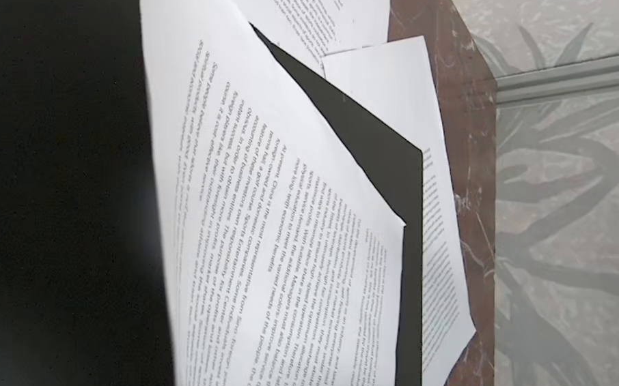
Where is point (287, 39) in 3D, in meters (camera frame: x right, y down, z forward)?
(-0.015, -0.091, 0.292)

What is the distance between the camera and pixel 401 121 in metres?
0.437

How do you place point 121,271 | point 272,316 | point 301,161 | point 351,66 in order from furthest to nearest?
1. point 351,66
2. point 301,161
3. point 272,316
4. point 121,271

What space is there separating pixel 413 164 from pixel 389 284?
0.402 feet

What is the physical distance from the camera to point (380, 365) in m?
0.346

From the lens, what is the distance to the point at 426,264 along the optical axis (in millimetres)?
469

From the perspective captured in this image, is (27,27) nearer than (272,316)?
Yes

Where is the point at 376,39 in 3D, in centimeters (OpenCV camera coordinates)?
(5.1, -12.0, 40.3)

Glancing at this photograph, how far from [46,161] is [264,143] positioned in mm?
119

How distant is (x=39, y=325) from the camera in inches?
5.83

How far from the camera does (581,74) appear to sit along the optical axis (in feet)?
2.374

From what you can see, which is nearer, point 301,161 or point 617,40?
point 301,161

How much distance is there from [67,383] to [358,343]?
0.657 ft

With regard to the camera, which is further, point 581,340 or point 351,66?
point 581,340

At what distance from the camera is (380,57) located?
0.406m

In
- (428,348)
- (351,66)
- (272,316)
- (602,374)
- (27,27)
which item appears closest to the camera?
(27,27)

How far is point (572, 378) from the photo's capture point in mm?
642

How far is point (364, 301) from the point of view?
1.089 ft

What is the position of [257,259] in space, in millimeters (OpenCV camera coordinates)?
(-28, 31, 235)

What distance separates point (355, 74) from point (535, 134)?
469 mm

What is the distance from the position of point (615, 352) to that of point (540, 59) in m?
0.351

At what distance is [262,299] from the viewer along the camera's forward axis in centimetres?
23.8

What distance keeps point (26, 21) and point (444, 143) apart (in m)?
0.451
